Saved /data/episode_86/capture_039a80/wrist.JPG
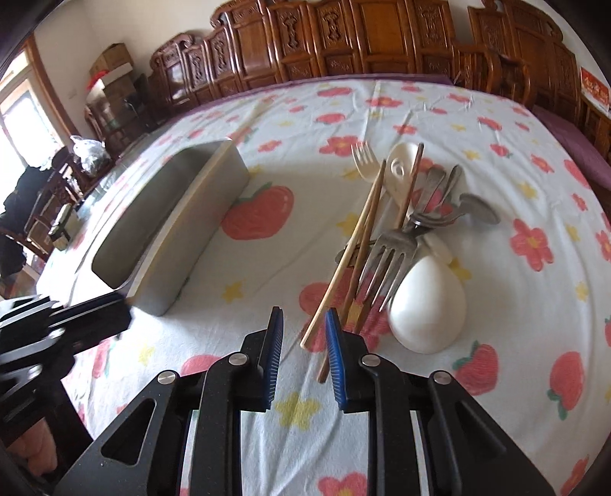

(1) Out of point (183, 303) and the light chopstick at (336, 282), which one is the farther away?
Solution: point (183, 303)
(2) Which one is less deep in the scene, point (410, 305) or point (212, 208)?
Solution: point (410, 305)
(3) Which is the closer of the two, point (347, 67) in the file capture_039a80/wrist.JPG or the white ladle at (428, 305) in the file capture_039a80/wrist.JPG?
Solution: the white ladle at (428, 305) in the file capture_039a80/wrist.JPG
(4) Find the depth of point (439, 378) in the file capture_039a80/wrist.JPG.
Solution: 64 millimetres
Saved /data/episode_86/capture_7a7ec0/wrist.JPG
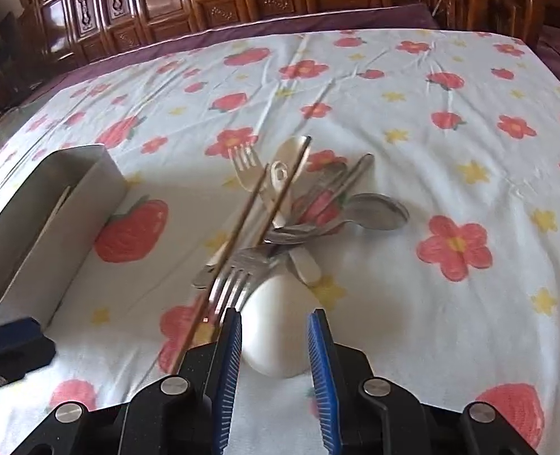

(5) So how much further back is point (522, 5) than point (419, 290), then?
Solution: 308 millimetres
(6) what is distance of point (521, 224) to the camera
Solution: 218 millimetres
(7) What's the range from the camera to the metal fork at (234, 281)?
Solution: 214 millimetres
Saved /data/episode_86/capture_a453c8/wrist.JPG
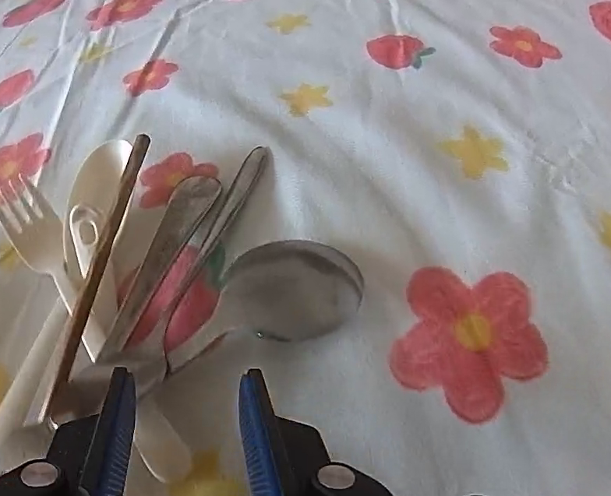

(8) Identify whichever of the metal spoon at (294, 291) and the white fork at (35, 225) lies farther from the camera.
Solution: the white fork
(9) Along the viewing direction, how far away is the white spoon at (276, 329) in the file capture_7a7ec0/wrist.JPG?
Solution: 186 millimetres
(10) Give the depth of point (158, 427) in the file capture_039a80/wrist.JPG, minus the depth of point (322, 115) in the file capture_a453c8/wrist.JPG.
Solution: -177 millimetres
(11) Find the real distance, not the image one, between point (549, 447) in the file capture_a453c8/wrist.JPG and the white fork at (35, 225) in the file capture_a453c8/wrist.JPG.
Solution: 227 millimetres
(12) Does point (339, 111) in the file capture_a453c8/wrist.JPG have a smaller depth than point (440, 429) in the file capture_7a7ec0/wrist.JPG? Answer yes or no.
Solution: no
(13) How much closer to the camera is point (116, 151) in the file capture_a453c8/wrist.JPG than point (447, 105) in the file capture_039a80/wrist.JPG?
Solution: 112 millimetres
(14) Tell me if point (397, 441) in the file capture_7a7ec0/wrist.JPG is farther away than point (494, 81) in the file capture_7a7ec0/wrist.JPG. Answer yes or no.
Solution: no
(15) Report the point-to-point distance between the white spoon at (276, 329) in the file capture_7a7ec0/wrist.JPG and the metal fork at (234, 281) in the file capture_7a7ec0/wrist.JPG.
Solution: 44 millimetres
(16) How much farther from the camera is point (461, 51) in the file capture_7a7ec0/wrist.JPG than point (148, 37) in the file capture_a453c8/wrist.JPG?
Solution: 140 millimetres
